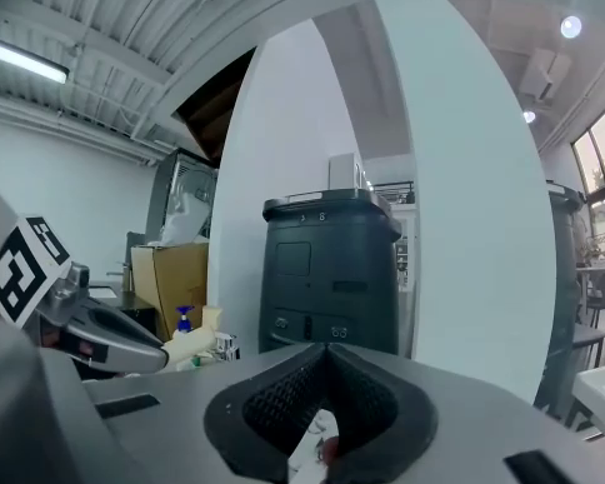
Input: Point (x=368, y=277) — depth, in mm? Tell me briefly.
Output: Seen from the camera, point (x=368, y=277) lies at a depth of 591 mm.
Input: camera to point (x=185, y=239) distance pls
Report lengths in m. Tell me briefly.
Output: Point (x=185, y=239) has a depth from the camera of 1.494 m.
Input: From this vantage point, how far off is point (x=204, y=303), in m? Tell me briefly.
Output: In camera coordinates, point (x=204, y=303) has a depth of 0.870 m.
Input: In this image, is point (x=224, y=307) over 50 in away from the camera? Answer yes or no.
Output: no
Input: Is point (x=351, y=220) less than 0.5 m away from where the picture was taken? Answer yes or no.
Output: no
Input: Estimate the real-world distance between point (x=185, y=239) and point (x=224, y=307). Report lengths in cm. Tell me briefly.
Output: From point (x=185, y=239) to point (x=224, y=307) it is 97.1 cm.
